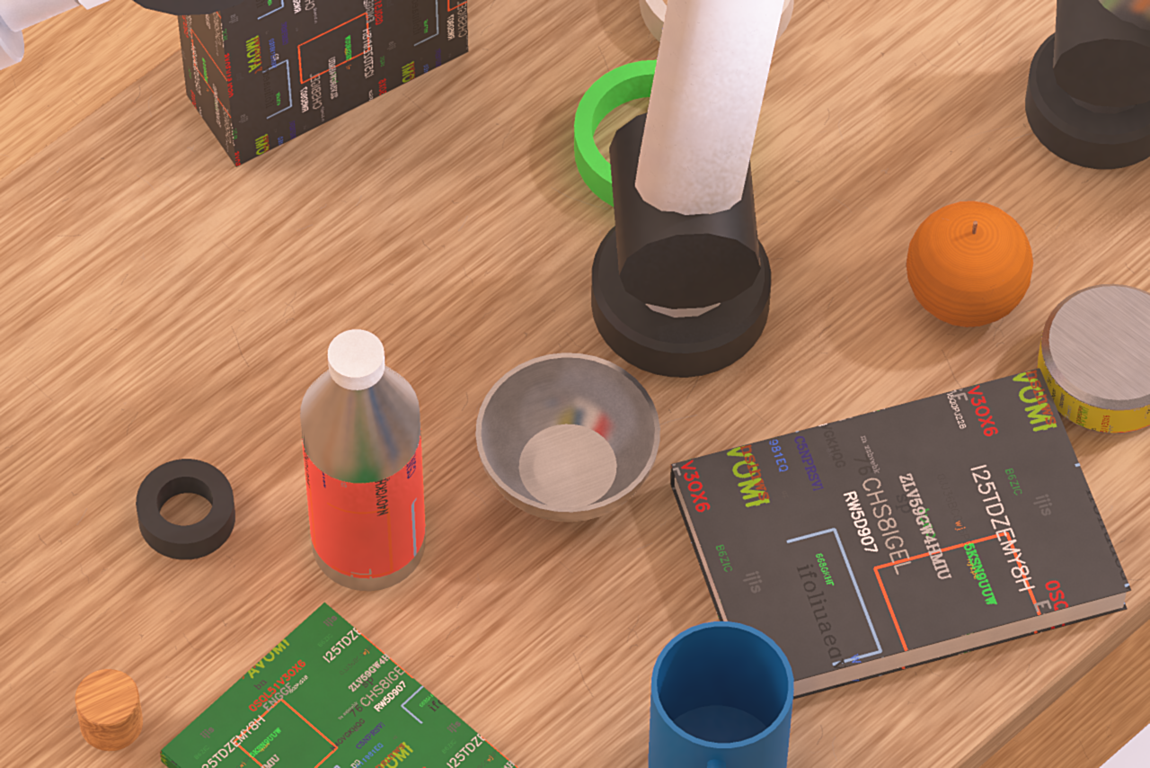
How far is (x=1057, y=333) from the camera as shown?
2.74 m

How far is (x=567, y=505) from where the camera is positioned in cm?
271.1

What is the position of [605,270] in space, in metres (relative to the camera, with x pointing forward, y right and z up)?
(2.758, 0.018, 0.066)

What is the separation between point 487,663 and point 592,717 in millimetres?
68

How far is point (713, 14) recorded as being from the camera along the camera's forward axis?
249.0cm

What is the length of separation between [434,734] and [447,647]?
0.204ft

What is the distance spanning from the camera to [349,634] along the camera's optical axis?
2.66 meters

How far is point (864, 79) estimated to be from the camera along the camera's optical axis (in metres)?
2.87

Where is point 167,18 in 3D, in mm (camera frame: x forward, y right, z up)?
(3678, -315, 283)

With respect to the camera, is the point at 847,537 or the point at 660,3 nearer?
the point at 847,537

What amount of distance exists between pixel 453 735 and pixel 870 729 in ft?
0.76

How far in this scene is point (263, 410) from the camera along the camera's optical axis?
108.21 inches

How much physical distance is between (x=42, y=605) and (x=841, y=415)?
47.1cm

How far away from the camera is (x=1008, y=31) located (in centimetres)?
288.9

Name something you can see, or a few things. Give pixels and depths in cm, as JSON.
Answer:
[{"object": "bowl", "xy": [568, 436], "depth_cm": 273.6}]

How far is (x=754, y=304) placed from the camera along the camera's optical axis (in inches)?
108.11
